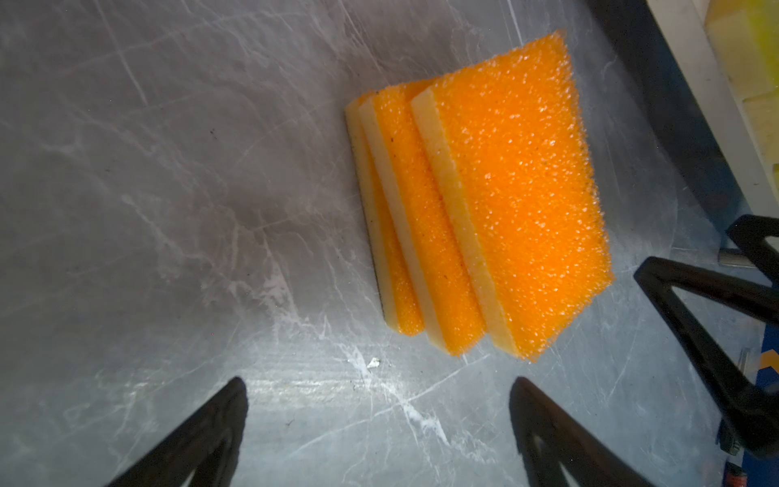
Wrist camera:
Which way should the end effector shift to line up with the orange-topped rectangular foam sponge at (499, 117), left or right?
Right.
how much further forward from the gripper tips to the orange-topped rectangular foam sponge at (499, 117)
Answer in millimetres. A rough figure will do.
~50 millimeters.
